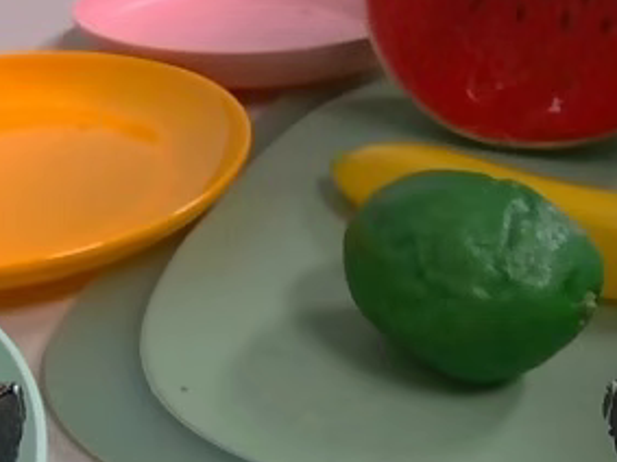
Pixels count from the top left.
Input: Tell which is farther away: the spot at (27, 42) or the spot at (581, 86).
Output: the spot at (27, 42)
Input: Tell which is farther away: the spot at (487, 458) or the spot at (312, 219).
Output: the spot at (312, 219)
Input: Tell which is farther away: the spot at (116, 441) or the spot at (360, 160).
Output: the spot at (360, 160)
Input: Give an estimate of the distance between the spot at (360, 160) and the spot at (27, 42).
Output: 25.2 cm
Input: If I drew a straight line from the spot at (487, 458) to the spot at (581, 86), how long would it be?
Output: 19.1 cm
Input: Give me the direct distance from the spot at (463, 338) to the spot at (312, 219).
Output: 10.9 cm
Input: depth from camera for the spot at (463, 338)
Output: 20.9 cm
